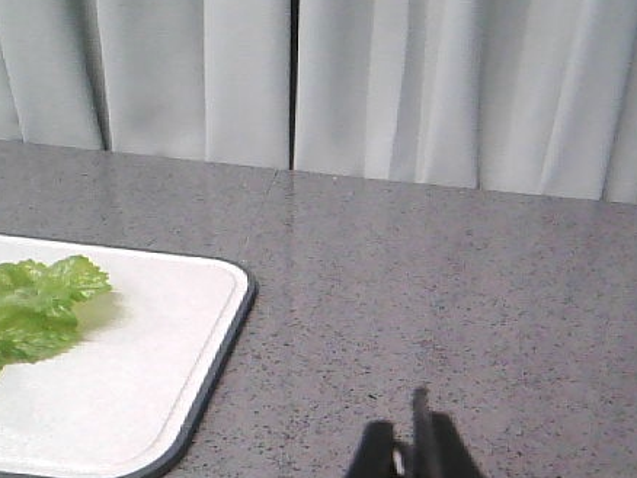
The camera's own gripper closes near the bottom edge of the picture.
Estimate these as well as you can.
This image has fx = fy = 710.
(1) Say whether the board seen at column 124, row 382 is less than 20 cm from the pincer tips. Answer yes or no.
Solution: no
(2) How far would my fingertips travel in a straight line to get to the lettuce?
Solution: approx. 43.1 cm
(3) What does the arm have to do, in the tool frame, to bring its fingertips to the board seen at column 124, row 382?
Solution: 17.4 cm to the left / 14.6 cm down / 29.5 cm forward
